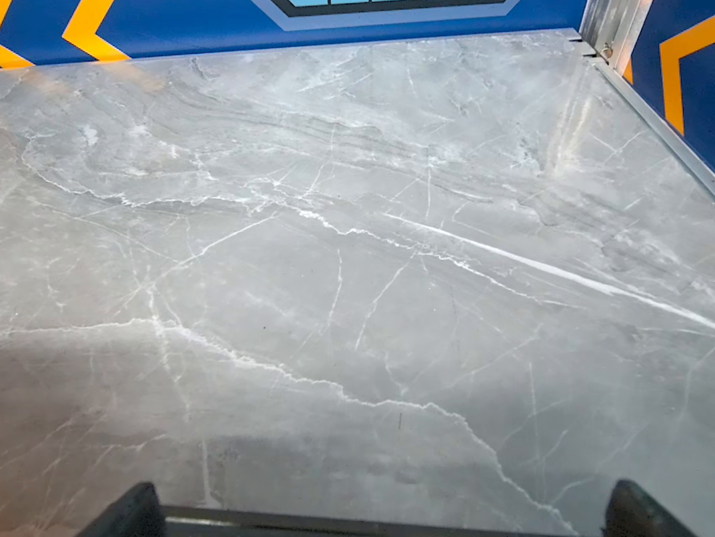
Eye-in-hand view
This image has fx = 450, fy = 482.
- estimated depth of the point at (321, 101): 33.5 cm.
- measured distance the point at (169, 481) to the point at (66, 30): 40.0 cm.
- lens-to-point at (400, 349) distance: 20.3 cm.
